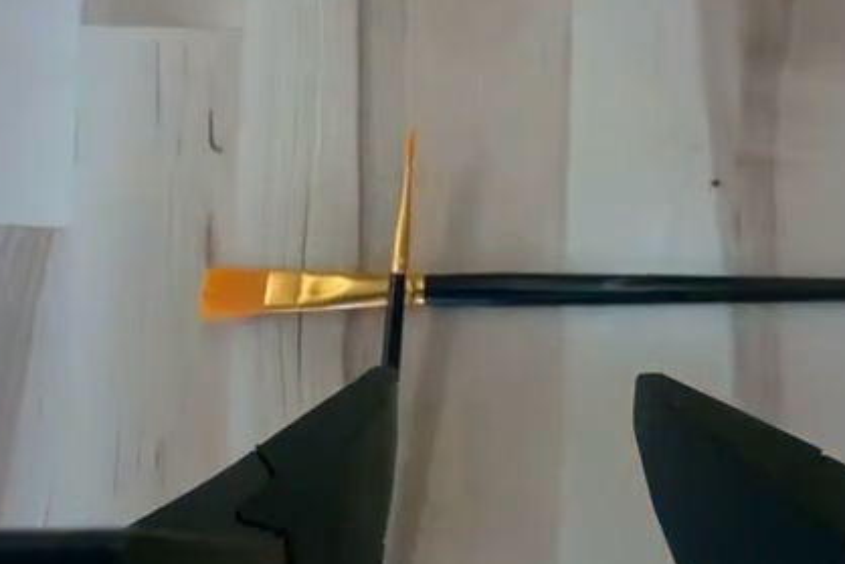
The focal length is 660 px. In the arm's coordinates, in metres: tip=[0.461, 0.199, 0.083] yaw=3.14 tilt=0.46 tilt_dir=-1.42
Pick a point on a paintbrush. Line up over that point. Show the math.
Paintbrush: at (243, 294)
Where the gripper would land: (516, 382)
Error right in the picture ≈ -0.070 m
Error up in the picture ≈ 0.023 m
Picture right, in the arm's axes = (cos(yaw), sin(yaw)) = (cos(3.14), sin(3.14)) = (-1.000, 0.002)
Picture up, in the arm's axes = (-sin(yaw), cos(yaw)) = (-0.002, -1.000)
Move = error right · picture right + error up · picture up = -0.070 · (-1.000, 0.002) + 0.023 · (-0.002, -1.000) = (0.070, -0.023) m
Goal = tip + move = (0.461, 0.199) + (0.070, -0.023) = (0.531, 0.176) m
Distance to move = √(0.070² + (-0.023)²) = 0.074 m
Lined up before the move (within 0.02 m)? 0.074 ≥ 0.02, so no
